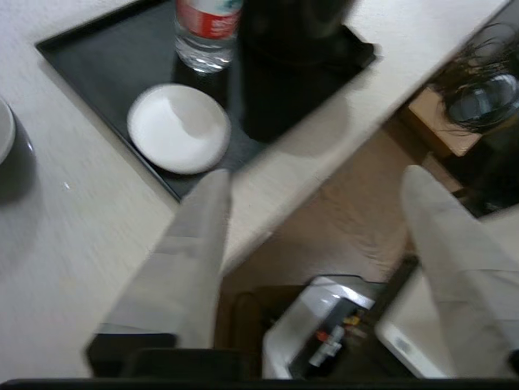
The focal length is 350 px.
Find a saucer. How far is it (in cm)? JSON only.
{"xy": [179, 128], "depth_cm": 40.8}
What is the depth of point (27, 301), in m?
0.314
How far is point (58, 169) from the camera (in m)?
0.360
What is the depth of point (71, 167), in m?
0.364
